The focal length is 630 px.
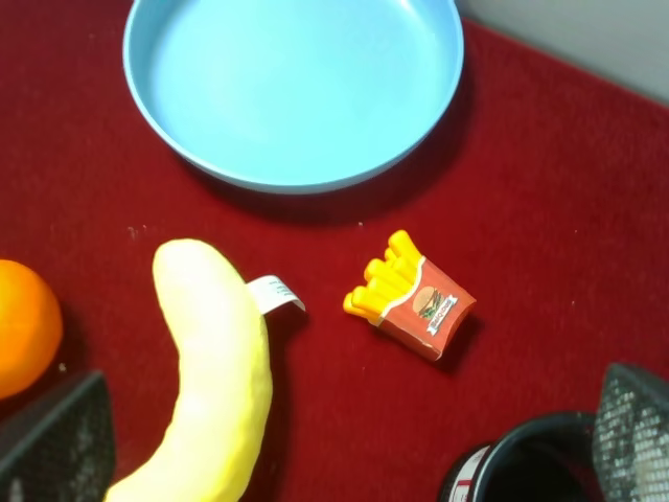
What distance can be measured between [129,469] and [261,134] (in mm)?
213

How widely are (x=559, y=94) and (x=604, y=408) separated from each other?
35.9 centimetres

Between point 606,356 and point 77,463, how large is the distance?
331 mm

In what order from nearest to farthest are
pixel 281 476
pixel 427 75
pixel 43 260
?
pixel 281 476 < pixel 43 260 < pixel 427 75

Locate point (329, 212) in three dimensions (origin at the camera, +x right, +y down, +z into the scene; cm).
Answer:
(-0.1, -2.6, 39.1)

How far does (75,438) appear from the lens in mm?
97

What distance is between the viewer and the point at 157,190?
0.393 metres

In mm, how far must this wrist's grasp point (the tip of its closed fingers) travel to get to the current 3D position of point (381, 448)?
232

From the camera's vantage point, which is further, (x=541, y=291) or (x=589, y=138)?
(x=589, y=138)

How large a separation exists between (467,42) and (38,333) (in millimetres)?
332

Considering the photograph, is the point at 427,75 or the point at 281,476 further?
the point at 427,75

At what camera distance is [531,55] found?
442 mm

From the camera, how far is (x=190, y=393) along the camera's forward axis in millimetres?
305

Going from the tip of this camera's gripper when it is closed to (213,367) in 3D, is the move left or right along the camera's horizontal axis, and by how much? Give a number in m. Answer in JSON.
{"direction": "left", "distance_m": 0.062}

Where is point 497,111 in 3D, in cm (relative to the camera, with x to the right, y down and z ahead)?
(11.1, -9.6, 42.4)

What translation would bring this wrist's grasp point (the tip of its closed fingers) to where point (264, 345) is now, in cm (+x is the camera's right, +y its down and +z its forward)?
(-3.9, 1.6, 20.5)

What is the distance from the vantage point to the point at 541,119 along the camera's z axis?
1.385 ft

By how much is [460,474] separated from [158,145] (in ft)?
0.873

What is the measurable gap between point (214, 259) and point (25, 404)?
12.7 cm

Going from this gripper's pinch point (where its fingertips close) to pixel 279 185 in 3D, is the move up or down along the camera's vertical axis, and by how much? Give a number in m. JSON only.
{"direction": "up", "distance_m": 0.070}

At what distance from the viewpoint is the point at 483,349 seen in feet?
1.185

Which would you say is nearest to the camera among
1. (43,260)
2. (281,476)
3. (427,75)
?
(281,476)

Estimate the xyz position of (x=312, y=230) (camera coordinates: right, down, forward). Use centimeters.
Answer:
(-1.2, -1.5, 38.6)

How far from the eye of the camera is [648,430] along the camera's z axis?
10.1cm

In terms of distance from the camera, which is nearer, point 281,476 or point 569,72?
point 281,476

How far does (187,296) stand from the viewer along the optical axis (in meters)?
0.328

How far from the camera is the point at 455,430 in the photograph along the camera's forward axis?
34.4cm
